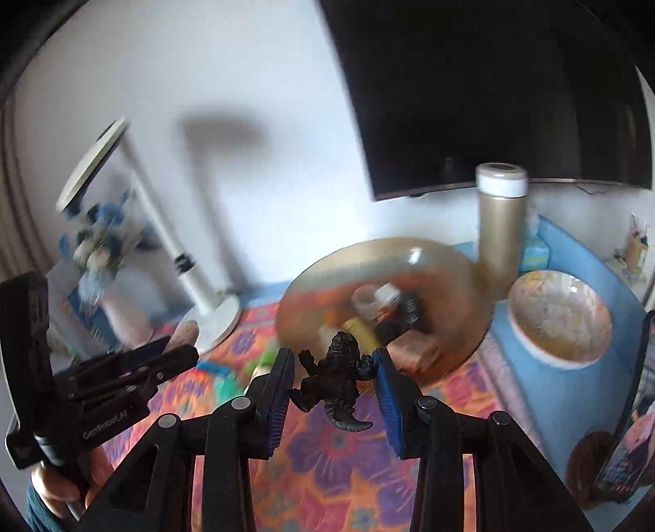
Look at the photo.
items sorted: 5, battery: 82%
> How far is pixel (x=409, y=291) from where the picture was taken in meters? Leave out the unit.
0.356
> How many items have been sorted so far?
5 items have been sorted.
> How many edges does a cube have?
Twelve edges
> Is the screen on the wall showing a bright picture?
No, the screen is dark.
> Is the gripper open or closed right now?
The gripper is open, with a wide space between its two jaws.
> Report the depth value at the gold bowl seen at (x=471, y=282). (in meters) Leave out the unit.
0.269
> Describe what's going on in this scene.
A black gripper with blue pads reaches over a table covered with a colourful floral cloth, with a small dark monster-like figure at its jaws. Behind it are a large tinted bowl of small items, a patterned bowl, a metallic bottle with a white lid and a white desk lamp. A hand is holding a black device on the left, and a dark screen hangs on the white wall.
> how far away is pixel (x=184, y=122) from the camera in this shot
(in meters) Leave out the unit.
0.309
